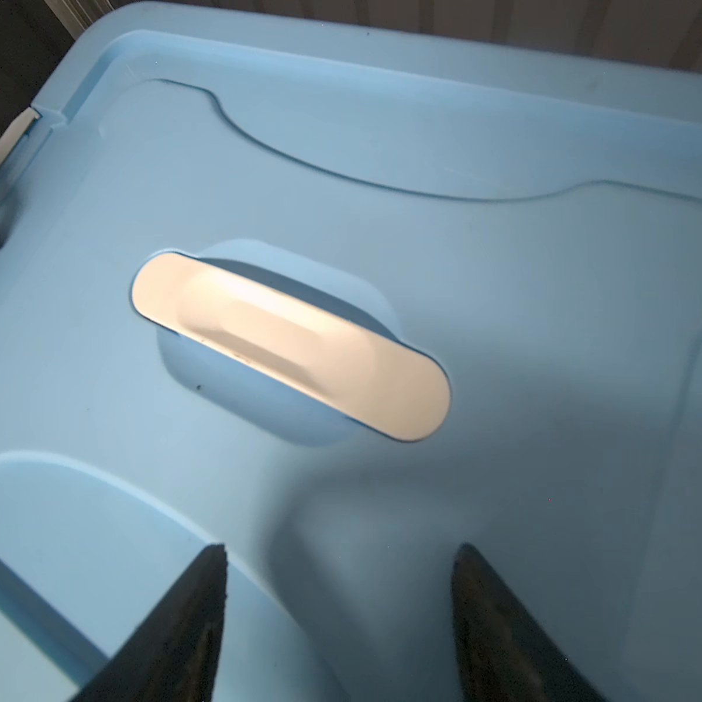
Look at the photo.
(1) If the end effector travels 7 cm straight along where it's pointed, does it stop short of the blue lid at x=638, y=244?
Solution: nope
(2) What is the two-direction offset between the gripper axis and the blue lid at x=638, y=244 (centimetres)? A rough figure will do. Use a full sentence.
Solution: The alignment correction needed for the blue lid at x=638, y=244 in the end effector's frame is 8 cm to the right and 6 cm up.
